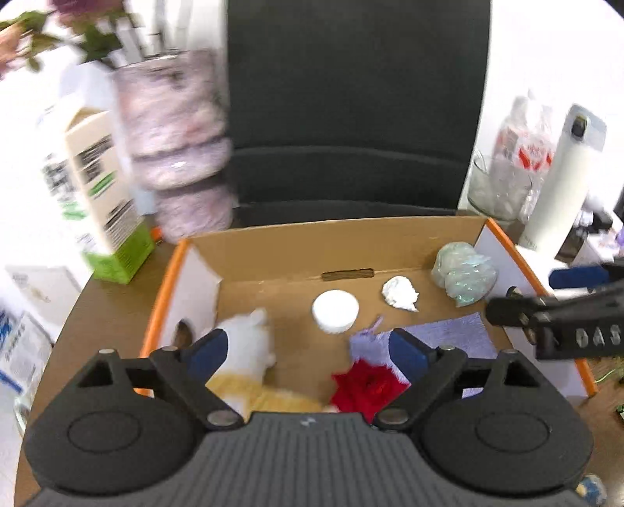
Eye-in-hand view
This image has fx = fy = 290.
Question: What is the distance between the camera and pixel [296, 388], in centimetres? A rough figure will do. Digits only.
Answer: 23

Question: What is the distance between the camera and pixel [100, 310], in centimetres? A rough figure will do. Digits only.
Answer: 29

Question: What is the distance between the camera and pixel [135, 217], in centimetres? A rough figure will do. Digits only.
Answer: 32

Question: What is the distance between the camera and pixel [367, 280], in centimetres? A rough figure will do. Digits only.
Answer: 31

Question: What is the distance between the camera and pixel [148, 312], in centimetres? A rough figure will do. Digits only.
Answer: 29

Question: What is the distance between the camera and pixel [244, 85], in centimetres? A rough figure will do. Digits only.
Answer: 24

